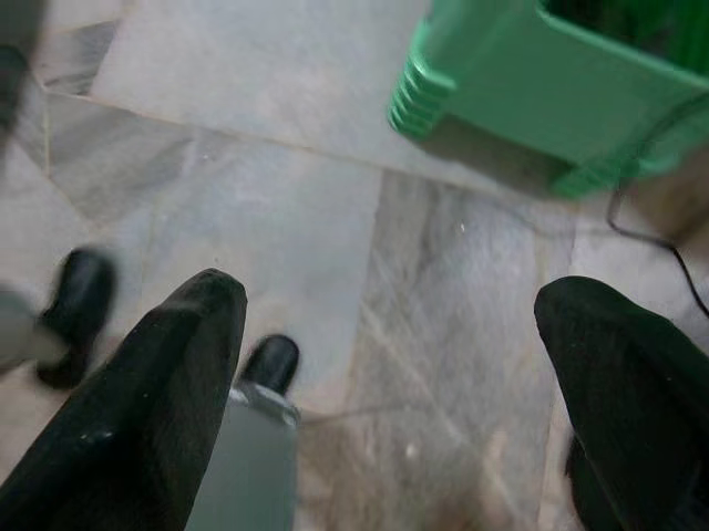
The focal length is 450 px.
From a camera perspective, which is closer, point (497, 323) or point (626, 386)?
point (626, 386)

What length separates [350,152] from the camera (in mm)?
675

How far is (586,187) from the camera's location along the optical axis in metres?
0.65

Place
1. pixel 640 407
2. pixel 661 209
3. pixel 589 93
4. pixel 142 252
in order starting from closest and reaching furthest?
pixel 640 407 → pixel 589 93 → pixel 142 252 → pixel 661 209

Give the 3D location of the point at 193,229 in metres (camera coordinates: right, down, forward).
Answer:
(-0.234, -0.047, 0.648)

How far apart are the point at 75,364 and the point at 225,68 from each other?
469mm

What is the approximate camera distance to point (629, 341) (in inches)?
2.76

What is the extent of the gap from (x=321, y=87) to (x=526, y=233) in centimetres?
38.7

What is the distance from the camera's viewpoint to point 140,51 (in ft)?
2.15

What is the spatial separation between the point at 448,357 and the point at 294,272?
26.4 centimetres

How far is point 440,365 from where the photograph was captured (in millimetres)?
676

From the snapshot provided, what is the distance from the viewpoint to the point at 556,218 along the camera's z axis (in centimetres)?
70.5

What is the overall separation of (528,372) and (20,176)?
79.8 cm

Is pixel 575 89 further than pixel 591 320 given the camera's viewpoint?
Yes

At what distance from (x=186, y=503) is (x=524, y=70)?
49.0 centimetres

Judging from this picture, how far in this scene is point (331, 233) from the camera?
66.7cm

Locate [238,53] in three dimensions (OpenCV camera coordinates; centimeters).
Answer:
(-17.4, -31.2, 66.8)

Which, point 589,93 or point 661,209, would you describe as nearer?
point 589,93

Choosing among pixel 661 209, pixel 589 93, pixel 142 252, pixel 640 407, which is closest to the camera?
pixel 640 407

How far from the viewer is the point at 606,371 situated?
2.99 inches

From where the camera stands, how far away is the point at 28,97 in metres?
0.64

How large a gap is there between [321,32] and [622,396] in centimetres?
71.9

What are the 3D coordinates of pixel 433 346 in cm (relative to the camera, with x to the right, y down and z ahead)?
(11.8, 12.8, 67.5)
